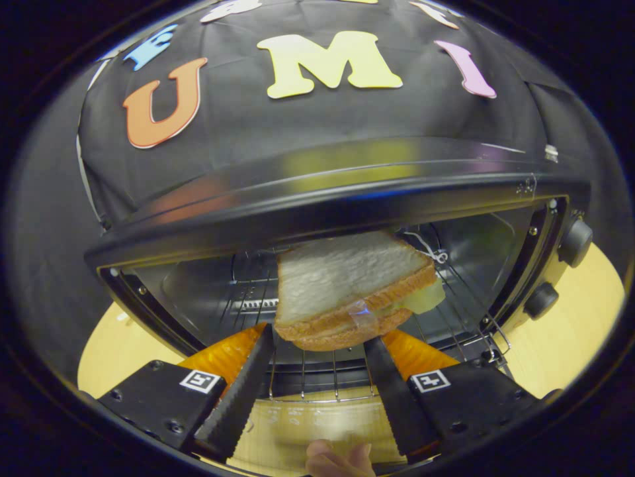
<question>Distance of the spot at pixel (157,175) relative to the open toaster oven at (315,198)?</question>
<answer>Looks like 60.4 cm.</answer>
<question>Note to self: check how much farther the spot at pixel (286,111) is from the camera than the open toaster oven at (315,198).</question>
<answer>That's about 35.7 cm.</answer>
<question>Is it the spot at pixel (291,292) or the spot at pixel (219,154) that's farther from the camera?</question>
<answer>Probably the spot at pixel (219,154).</answer>
<question>What depth would a depth sensor at the camera report for the spot at pixel (198,230)?</question>
<answer>5.7 cm.</answer>
